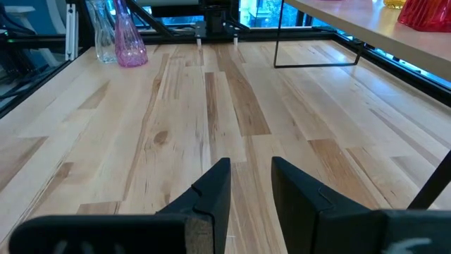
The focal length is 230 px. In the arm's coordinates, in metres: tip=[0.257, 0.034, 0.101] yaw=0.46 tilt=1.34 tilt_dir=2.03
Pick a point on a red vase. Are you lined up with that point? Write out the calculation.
Red vase: pixel (425, 15)
Going straight down, the gripper lands: below the image
Gap right in the image ~ 0.172 m
Gap up in the image ~ 0.155 m
Image right, in the arm's axes = (cos(yaw), sin(yaw)) = (cos(0.46), sin(0.46)) = (0.896, 0.444)
Image up, in the arm's axes = (-sin(yaw), cos(yaw)) = (-0.444, 0.896)
Move = gap right * image right + gap up * image up = 0.172 * (0.896, 0.444) + 0.155 * (-0.444, 0.896) = (0.085, 0.215) m
Target = tip + move = (0.257, 0.034) + (0.085, 0.215) = (0.342, 0.249) m
Distance to move = sqrt(0.085**2 + 0.215**2) = 0.231 m
Lined up (within 0.02 m)? 0.231 >= 0.02, so no
